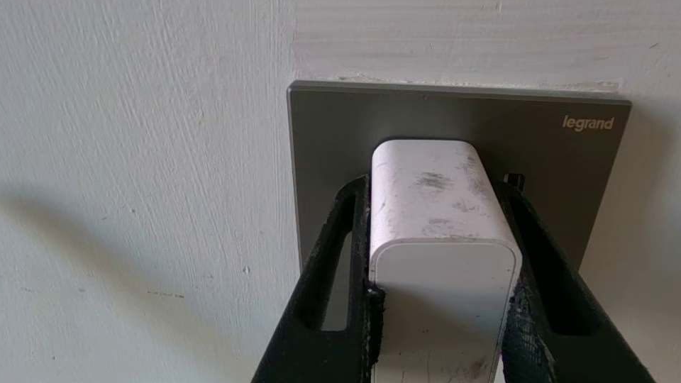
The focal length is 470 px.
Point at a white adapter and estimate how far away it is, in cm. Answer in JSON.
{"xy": [444, 249], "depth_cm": 8.8}
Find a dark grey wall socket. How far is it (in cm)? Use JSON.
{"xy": [542, 134], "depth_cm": 12.3}
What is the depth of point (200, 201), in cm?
14.2
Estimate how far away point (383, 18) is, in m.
0.12
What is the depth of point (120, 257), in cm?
15.2
